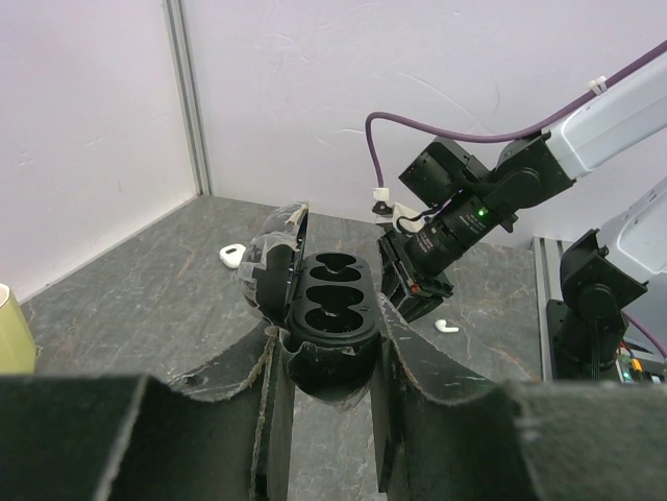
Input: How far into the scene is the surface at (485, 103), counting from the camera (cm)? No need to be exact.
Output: Approximately 68 cm.
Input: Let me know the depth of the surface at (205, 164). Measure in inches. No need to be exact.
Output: Approximately 37 in.
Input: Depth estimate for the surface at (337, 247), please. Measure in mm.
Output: Approximately 731 mm.
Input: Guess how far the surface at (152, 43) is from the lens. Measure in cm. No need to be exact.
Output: Approximately 76 cm.
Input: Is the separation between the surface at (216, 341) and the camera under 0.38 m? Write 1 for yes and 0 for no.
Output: 0
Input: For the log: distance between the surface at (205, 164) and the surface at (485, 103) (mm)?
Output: Approximately 611 mm.
